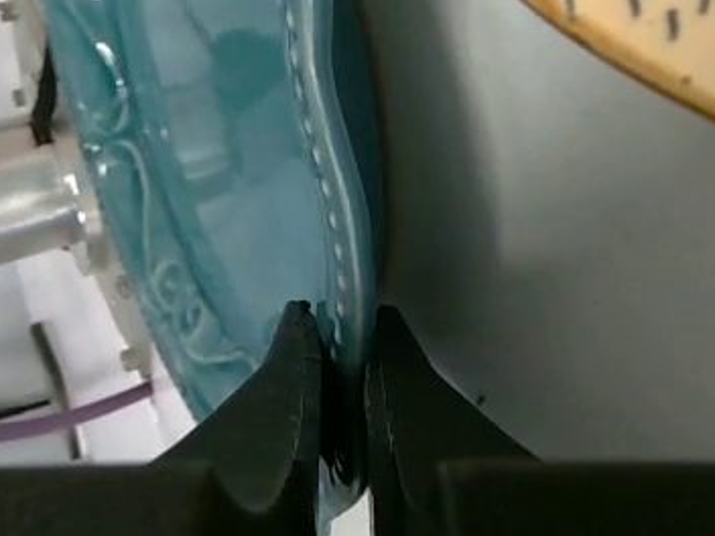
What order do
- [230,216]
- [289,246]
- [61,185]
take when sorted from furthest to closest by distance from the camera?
[61,185], [230,216], [289,246]

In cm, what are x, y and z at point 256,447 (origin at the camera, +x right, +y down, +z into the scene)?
(-1.0, 1.9, 8.5)

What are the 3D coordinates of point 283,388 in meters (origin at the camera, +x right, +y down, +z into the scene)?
(-0.009, 0.015, 0.104)

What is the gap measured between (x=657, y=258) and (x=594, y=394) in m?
0.03

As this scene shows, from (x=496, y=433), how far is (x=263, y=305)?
0.12 metres

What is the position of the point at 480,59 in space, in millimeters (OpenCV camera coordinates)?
(16, -28, 104)

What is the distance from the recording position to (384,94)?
0.13 meters

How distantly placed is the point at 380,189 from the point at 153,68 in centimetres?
11.2

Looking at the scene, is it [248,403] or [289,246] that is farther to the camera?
[289,246]

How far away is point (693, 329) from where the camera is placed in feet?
0.29

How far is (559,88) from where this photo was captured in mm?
93

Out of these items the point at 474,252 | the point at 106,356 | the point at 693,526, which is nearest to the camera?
the point at 693,526

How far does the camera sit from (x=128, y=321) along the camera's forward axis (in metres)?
0.35

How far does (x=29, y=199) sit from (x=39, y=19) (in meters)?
0.08

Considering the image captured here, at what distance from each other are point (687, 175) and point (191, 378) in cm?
17.5

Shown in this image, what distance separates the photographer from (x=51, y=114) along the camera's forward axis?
0.36m

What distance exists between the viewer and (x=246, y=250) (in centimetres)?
19.9

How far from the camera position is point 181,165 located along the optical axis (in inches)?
8.56

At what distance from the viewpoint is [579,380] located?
10.8 cm

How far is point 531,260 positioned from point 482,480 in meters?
0.07

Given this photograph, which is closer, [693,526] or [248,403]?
[693,526]

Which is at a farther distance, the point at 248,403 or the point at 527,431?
the point at 527,431

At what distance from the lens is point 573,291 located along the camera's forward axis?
0.10m
